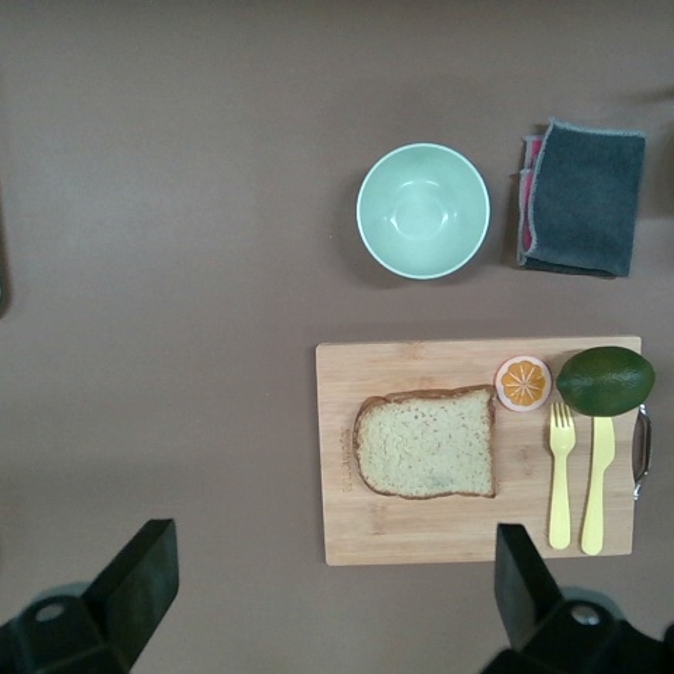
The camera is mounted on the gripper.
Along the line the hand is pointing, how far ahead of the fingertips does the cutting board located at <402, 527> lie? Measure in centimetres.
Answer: 39.3
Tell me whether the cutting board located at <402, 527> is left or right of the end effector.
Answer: right
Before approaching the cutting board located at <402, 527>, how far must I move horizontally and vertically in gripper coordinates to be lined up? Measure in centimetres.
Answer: right by 4.1 / down by 18.6
